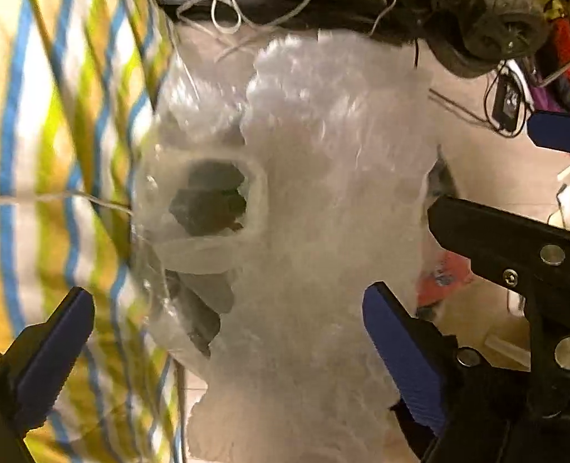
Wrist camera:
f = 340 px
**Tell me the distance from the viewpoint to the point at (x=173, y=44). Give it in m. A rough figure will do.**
0.31 m

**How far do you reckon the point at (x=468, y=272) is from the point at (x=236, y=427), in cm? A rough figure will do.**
21 cm

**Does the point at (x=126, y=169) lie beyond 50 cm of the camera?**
nope

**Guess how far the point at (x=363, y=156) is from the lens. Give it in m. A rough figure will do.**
0.21 m

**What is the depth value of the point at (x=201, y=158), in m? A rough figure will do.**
0.24 m

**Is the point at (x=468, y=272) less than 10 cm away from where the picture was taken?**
nope

